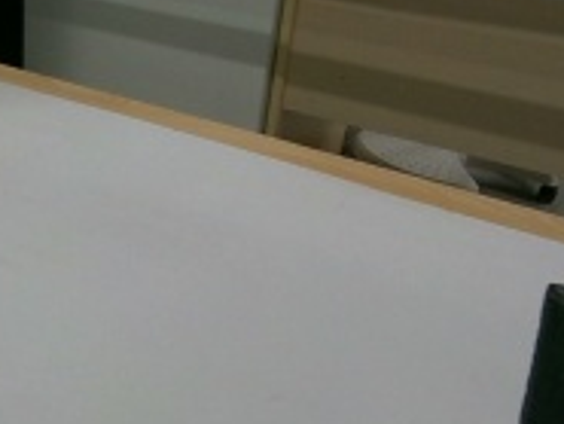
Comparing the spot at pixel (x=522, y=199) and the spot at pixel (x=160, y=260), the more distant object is the spot at pixel (x=522, y=199).
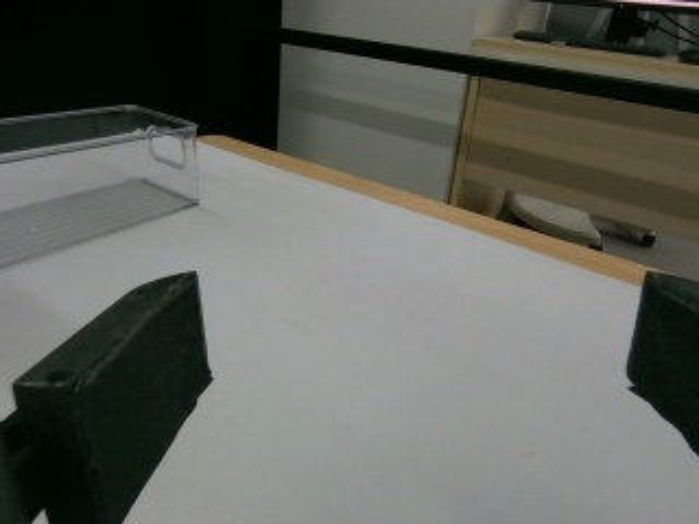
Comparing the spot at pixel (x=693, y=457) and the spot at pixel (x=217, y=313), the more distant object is the spot at pixel (x=217, y=313).
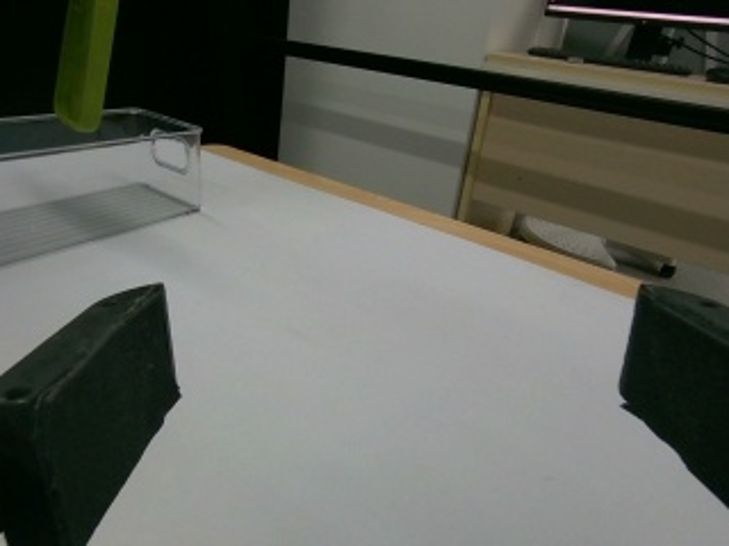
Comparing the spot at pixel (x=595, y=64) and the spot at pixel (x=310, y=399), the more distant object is the spot at pixel (x=595, y=64).
